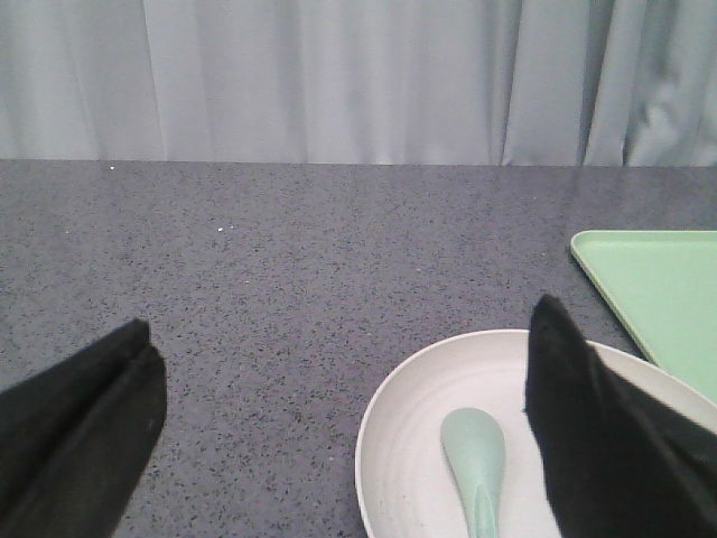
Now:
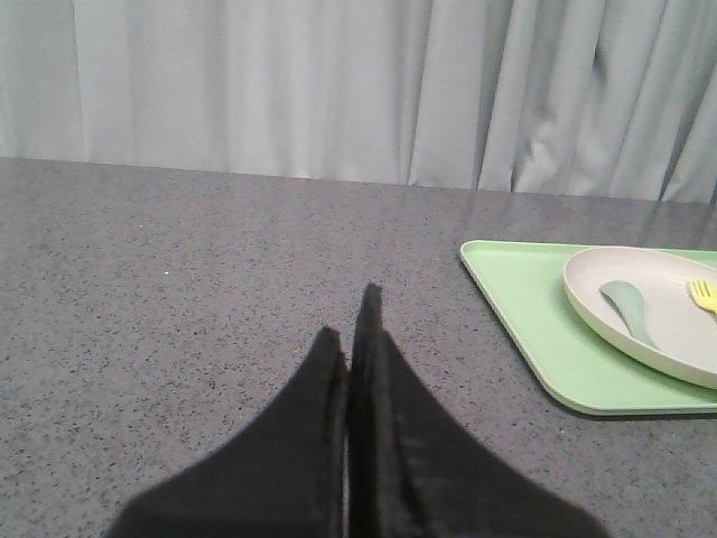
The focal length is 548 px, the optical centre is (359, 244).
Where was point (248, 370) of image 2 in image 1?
[336, 398]
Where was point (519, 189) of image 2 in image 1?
[633, 162]
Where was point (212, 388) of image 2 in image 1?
[298, 421]
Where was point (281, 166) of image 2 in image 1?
[362, 153]
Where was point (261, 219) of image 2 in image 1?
[343, 214]
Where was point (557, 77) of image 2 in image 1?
[679, 30]
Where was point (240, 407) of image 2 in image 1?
[329, 445]
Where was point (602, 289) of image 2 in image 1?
out of view
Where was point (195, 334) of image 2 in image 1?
[278, 354]
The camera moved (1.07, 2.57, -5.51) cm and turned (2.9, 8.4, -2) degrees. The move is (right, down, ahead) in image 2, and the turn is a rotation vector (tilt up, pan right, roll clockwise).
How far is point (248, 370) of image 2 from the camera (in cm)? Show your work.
Same point in image 1: (336, 398)
Lens distortion: small
Corrected for the turn = (336, 398) rotated by (-2.9, -8.4, 2) degrees = (247, 429)
Disparity in y = 429 - 370 = 59 px
Pixels from centre = 429 - 244 = 185 px
Depth = (focal length * move down - pixels from centre * move ahead) / disparity = (548 * 2.57 - 185 * (-5.51)) / 59 = (1408.36 - (-1019.35)) / 59 = 2427.71 / 59 = 41.1 cm
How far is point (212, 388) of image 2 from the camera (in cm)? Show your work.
Same point in image 1: (298, 421)
Lens distortion: small
Corrected for the turn = (298, 421) rotated by (-2.9, -8.4, 2) degrees = (206, 454)
Disparity in y = 454 - 388 = 66 px
Pixels from centre = 454 - 244 = 210 px
Depth = (focal length * move down - pixels from centre * move ahead) / disparity = (548 * 2.57 - 210 * (-5.51)) / 66 = (1408.36 - (-1157.1)) / 66 = 2565.46 / 66 = 38.9 cm
